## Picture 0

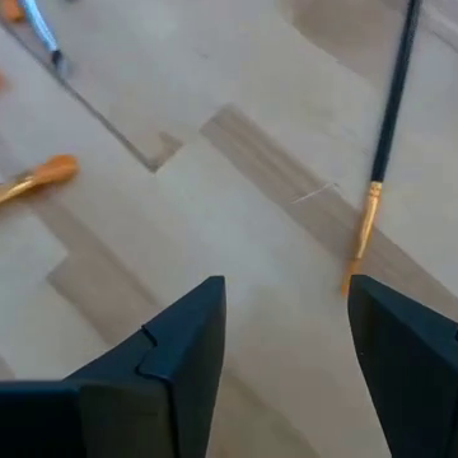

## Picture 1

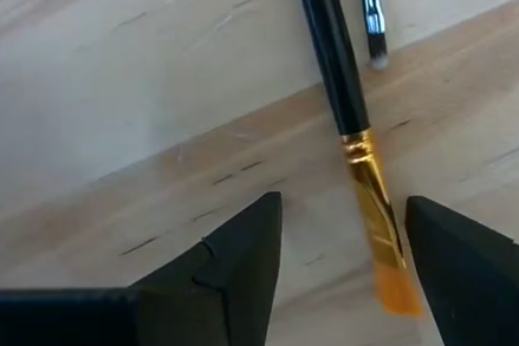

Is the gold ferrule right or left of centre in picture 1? Right
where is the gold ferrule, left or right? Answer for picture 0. Left
